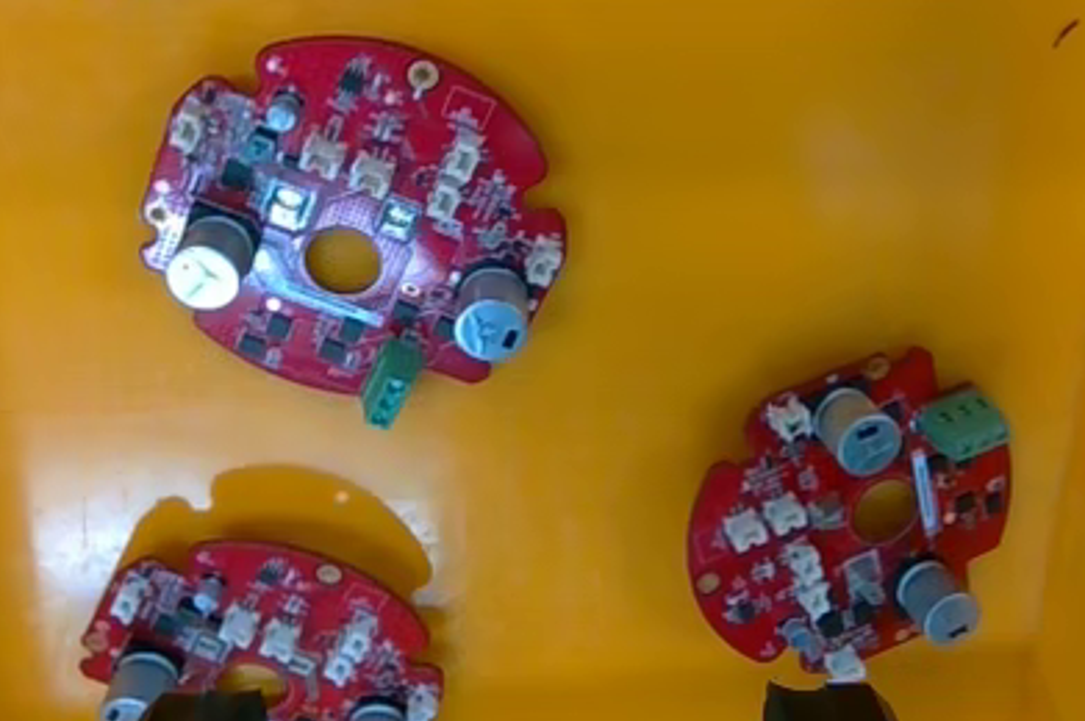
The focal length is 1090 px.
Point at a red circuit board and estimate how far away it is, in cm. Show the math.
Location: (328, 639)
Endpoints: (108, 582), (440, 702)
Size in the image = √((440 − 108)² + (702 − 582)²) = 353 px
True size ≈ 9.1 cm
Distance from the camera = focal length × true size ÷ size in the image = 1090 × 9.1 ÷ 353 = 28.1 cm
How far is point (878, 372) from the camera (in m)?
0.27
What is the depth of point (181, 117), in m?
0.23
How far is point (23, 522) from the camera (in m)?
0.28
